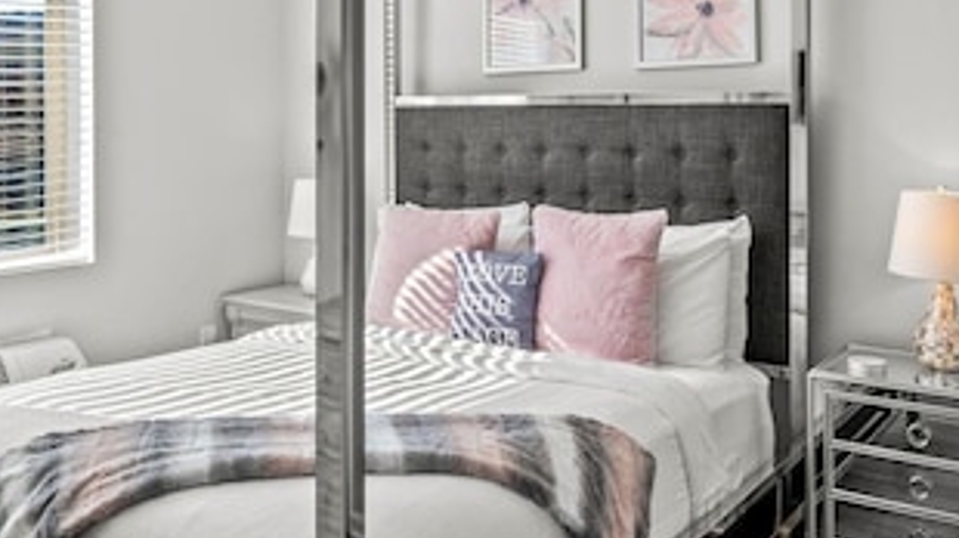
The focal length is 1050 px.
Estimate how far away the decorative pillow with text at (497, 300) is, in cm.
318.2
